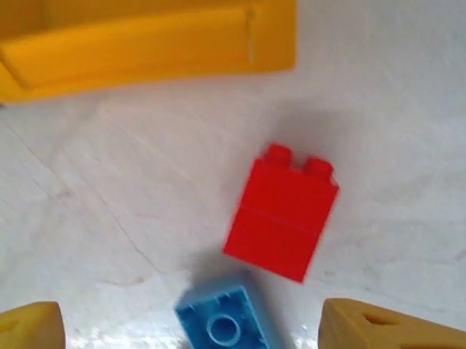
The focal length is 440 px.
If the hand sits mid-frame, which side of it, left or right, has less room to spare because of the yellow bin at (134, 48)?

left

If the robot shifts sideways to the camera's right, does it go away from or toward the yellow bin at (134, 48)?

away from

